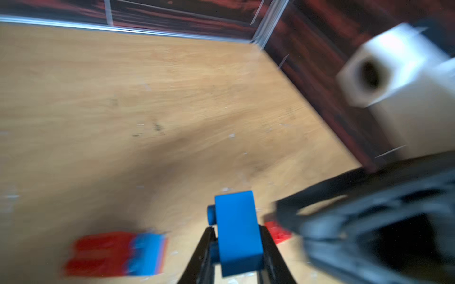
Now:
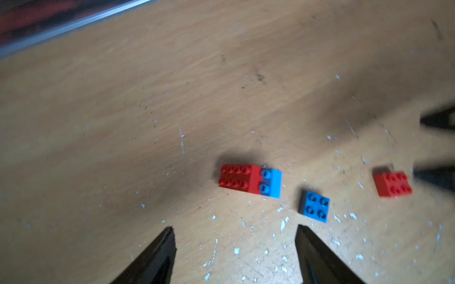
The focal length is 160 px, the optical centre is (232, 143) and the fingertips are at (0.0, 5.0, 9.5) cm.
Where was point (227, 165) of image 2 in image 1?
[87, 237]
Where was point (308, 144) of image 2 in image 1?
[205, 197]
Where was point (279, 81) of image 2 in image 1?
[179, 133]
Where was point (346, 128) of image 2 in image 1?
[240, 179]
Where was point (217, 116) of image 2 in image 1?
[90, 167]
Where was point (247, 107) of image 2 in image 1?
[136, 158]
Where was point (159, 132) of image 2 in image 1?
out of view
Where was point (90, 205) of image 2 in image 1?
out of view
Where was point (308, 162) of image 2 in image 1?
[204, 218]
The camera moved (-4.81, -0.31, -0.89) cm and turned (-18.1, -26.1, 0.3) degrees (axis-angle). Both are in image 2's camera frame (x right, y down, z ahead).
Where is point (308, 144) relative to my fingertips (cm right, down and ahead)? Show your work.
Same point in image 1: (205, 197)
Lens distortion: small
Corrected for the turn = (205, 197) rotated by (18.1, 26.1, -0.3) degrees = (280, 144)
Disparity in x = 280 - 308 = -28 px
Pixels from centre = 280 - 232 = 48 px
Depth = (focal length · move right - pixels from centre · move ahead) / disparity = (160 · (-4.81) - 48 · (-0.89)) / (-28) = (-769.6 - (-42.72)) / (-28) = -726.88 / (-28) = 26.0 cm
Right of the camera = (x - centre x) · depth / focal length = (308 - 232) · 26.0 / 160 = 12.3 cm
Down from the camera = (y - centre y) · depth / focal length = (144 - 143) · 26.0 / 160 = 0.2 cm
Offset = (right, down, depth) - fingertips = (12.3, 0.2, 26.0) - (0.0, 5.0, 9.5) = (12.3, -4.8, 16.5) cm
Between the fingers? no
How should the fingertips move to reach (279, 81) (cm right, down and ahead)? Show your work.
Same point in image 1: (179, 133)
Lens distortion: small
Corrected for the turn = (179, 133) rotated by (18.1, 26.1, -0.3) degrees = (253, 80)
Disparity in x = 253 - 279 = -26 px
Pixels from centre = 253 - 232 = 21 px
Depth = (focal length · move right - pixels from centre · move ahead) / disparity = (160 · (-4.81) - 21 · (-0.89)) / (-26) = (-769.6 - (-18.69)) / (-26) = -750.91 / (-26) = 28.9 cm
Right of the camera ≈ 8.6 cm
Down from the camera ≈ -10.6 cm
Offset = (right, down, depth) - fingertips = (8.6, -10.6, 28.9) - (0.0, 5.0, 9.5) = (8.6, -15.6, 19.4) cm
Between the fingers? no
